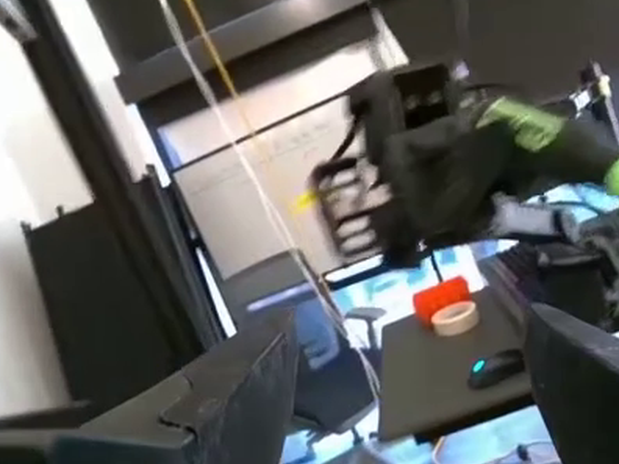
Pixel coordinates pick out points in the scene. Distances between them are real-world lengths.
<question>What distance separates the spot at pixel (243, 311) from the spot at pixel (243, 305)? Reply in plain English.</question>
<answer>Best guess: 4cm.</answer>
<question>Judging from the image, how far is the spot at pixel (263, 267) from the spot at pixel (130, 110)? Reply in plain English.</question>
<answer>It's about 134cm.</answer>
<question>Depth ordering question: the spot at pixel (243, 305) in front of the spot at pixel (432, 394) relative to the camera? (yes/no)</question>
<answer>No</answer>
<question>how far the spot at pixel (432, 394) from the spot at pixel (203, 178)
Reply in plain English.</question>
<answer>About 225cm apart.</answer>
<question>At what distance from the camera does the spot at pixel (203, 178) appear? Reply in plain English.</question>
<answer>296cm from the camera.</answer>
<question>The spot at pixel (130, 110) or the spot at pixel (263, 267), which one's closer? Reply in plain English.</question>
<answer>The spot at pixel (263, 267) is closest.</answer>
<question>What's the distance to the spot at pixel (222, 289) from the camera position? Reply in plain English.</question>
<answer>Close to 284cm.</answer>
<question>What's the range from the camera to the spot at pixel (243, 311)? Reply in plain English.</question>
<answer>It's roughly 279cm from the lens.</answer>
